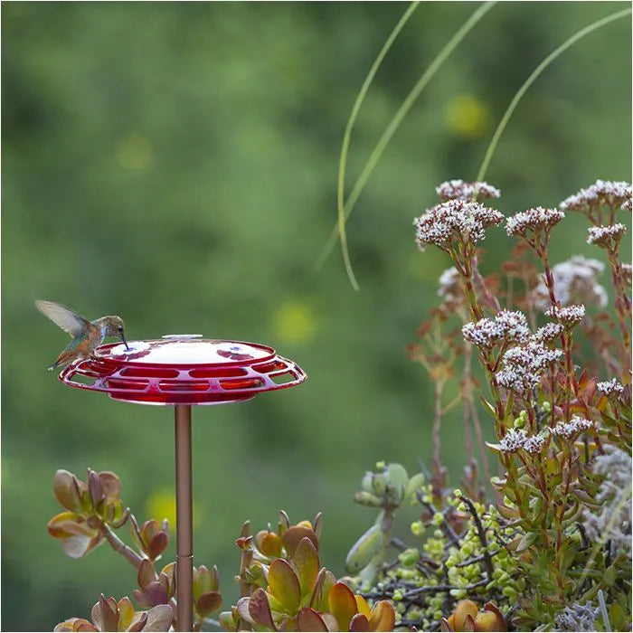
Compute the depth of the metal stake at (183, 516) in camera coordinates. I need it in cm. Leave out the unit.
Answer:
114.0
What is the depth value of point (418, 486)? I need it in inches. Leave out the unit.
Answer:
54.8
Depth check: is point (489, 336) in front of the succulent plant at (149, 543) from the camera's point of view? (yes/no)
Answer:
yes
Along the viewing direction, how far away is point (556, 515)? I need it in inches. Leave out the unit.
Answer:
43.1
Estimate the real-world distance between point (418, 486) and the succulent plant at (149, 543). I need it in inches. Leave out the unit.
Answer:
11.6
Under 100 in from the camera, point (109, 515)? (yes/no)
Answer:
yes
